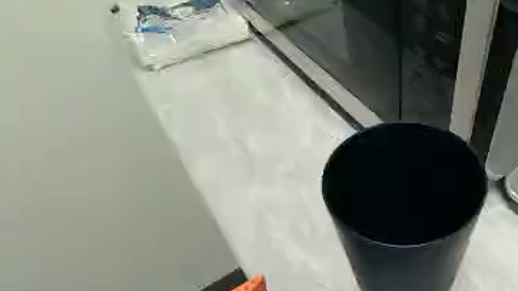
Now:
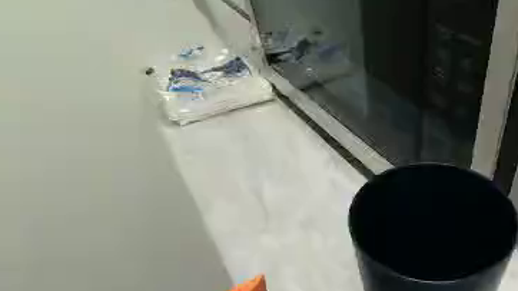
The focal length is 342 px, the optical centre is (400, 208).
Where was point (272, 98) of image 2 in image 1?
[249, 36]
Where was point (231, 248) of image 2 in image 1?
[219, 200]
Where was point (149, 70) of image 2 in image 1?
[114, 8]
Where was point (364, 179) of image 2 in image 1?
[344, 128]
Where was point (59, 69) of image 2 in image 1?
[18, 12]
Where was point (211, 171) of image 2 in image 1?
[191, 119]
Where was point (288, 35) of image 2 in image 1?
out of view
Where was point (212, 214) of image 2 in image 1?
[197, 165]
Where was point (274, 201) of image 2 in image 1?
[258, 151]
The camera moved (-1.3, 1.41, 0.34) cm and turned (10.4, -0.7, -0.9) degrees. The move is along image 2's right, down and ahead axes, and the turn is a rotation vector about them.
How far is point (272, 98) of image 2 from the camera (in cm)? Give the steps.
In image 1: (249, 36)
Lens distortion: small
Without the rotation = (249, 36) rotated by (-10.4, 0.7, 0.9) degrees = (266, 107)
Shift in y = 107 - 98 = 9 px, too small to triangulate
Depth by eye ~ 63.3 cm
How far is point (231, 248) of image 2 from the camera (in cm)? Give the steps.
In image 1: (219, 200)
Lens distortion: small
Without the rotation = (219, 200) rotated by (-10.4, 0.7, 0.9) degrees = (222, 260)
Shift in y = 260 - 248 = 12 px
Pixels from centre = 260 - 208 = 52 px
Depth = (focal length * move down - pixels from centre * move ahead) / shift = (342 * 1.41 - 52 * 0.34) / 12 = (482.22 - 17.68) / 12 = 464.54 / 12 = 38.7 cm
